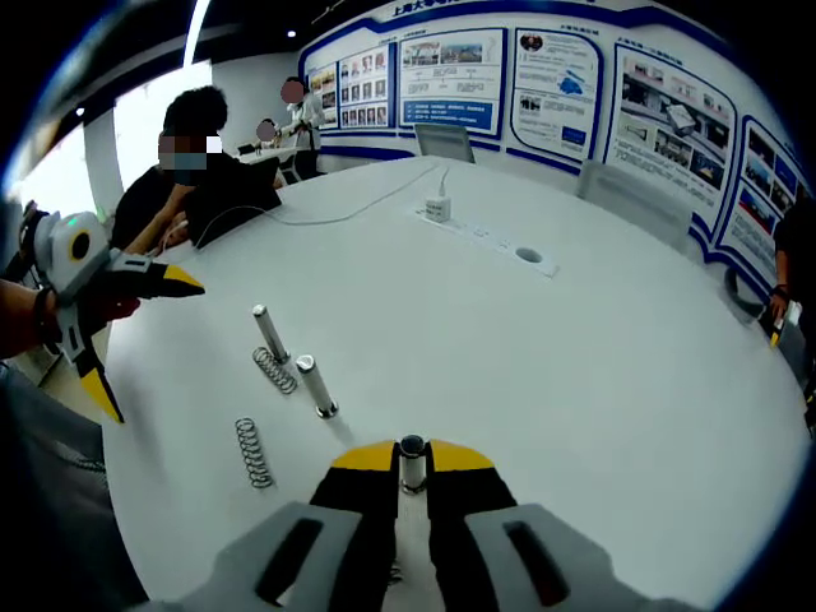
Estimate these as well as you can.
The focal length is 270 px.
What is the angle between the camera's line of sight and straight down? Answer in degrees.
Roughly 50 deg

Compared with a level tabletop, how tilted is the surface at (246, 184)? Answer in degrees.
Roughly 69 deg

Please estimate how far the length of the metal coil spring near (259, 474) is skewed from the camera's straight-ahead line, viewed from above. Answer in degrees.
Roughly 33 deg

